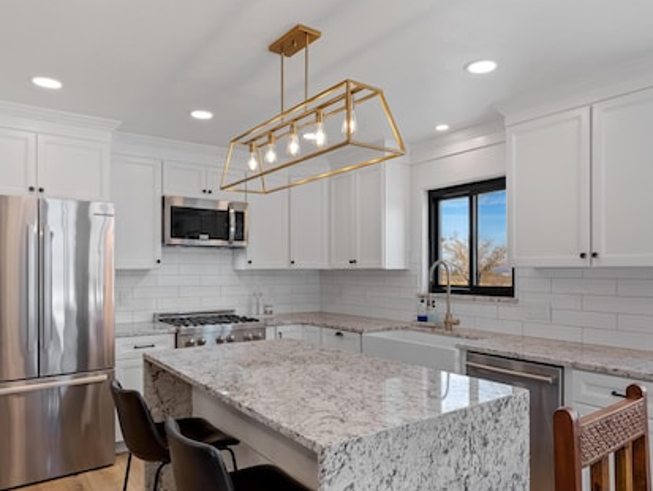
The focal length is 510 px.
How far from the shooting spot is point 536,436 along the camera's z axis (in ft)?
8.67

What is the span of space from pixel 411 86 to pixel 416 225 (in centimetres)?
163

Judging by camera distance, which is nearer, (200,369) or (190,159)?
(200,369)

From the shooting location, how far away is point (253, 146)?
2399mm

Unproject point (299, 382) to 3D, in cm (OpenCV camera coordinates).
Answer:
(-10, 52, 191)

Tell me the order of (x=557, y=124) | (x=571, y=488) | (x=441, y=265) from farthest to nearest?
1. (x=441, y=265)
2. (x=557, y=124)
3. (x=571, y=488)

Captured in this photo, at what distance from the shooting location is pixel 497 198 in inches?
152

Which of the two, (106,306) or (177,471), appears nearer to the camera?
(177,471)

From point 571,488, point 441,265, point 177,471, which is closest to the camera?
point 571,488

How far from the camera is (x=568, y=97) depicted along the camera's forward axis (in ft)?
9.60

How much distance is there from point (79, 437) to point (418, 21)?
3.18m

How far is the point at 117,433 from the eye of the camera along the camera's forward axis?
12.1 ft

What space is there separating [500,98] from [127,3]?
7.16ft

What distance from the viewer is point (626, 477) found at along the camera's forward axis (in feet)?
3.87

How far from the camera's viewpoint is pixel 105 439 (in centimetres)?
339

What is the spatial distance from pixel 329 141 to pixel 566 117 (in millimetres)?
1948

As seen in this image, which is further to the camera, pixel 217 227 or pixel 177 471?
pixel 217 227

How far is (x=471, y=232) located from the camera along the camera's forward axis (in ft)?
13.2

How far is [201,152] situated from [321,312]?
2012 mm

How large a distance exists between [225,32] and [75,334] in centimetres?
217

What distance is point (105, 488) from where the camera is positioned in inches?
121

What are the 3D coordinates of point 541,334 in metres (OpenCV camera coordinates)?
(1.44, 0.60, 3.37)

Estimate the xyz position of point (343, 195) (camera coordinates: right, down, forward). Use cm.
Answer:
(16, -46, 478)
